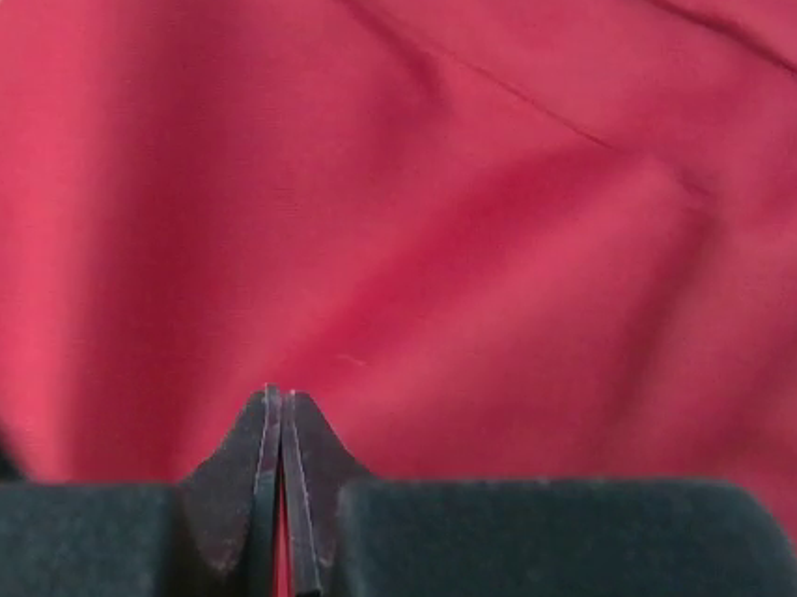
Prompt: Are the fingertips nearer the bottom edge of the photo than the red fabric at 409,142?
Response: yes

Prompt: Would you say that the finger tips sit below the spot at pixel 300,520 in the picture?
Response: no

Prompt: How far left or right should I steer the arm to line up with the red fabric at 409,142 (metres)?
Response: right 0.039 metres

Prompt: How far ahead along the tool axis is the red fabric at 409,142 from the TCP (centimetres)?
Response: 11.0 centimetres

